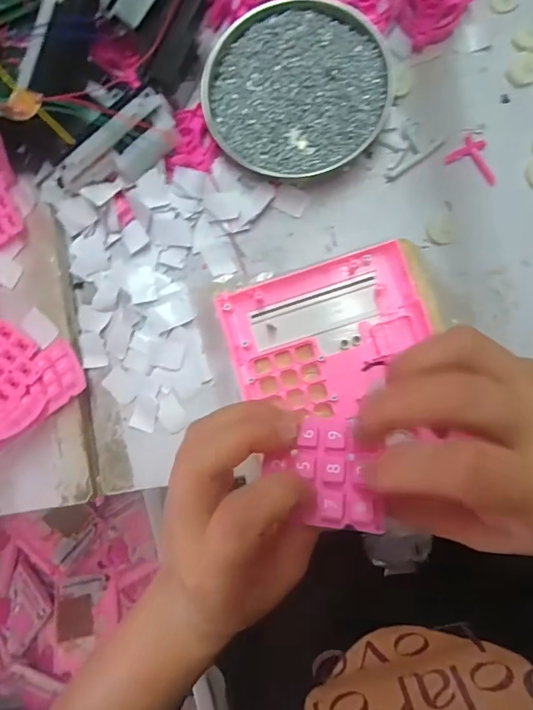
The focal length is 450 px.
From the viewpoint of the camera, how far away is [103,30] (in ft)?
1.09

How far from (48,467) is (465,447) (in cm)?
31.8

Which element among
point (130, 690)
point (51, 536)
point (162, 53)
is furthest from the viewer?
point (51, 536)

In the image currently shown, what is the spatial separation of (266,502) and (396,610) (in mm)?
293

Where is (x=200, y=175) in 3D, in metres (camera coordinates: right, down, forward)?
(-0.052, -0.139, 0.347)

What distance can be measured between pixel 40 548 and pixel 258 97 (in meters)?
0.99

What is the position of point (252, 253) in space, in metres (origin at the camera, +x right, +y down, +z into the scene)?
(-0.012, -0.081, 0.357)

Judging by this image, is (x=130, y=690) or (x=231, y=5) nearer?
(x=130, y=690)

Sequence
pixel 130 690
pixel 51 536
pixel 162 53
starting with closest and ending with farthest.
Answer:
pixel 130 690 < pixel 162 53 < pixel 51 536

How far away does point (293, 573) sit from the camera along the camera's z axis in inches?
8.86

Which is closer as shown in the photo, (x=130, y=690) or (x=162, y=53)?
(x=130, y=690)

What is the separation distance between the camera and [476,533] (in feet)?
0.66

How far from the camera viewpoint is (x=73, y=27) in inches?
12.21

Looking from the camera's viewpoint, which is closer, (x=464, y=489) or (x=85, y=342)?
(x=464, y=489)

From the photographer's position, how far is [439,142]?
1.114 feet

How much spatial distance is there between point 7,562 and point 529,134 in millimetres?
1173

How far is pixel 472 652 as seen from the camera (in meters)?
0.23

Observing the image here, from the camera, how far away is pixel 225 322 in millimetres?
317

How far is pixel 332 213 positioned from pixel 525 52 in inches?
7.23

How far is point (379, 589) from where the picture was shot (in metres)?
0.41

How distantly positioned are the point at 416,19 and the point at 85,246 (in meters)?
0.31

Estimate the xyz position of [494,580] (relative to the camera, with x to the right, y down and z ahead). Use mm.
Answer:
(176, 174, 358)

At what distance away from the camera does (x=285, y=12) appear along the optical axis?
1.115ft
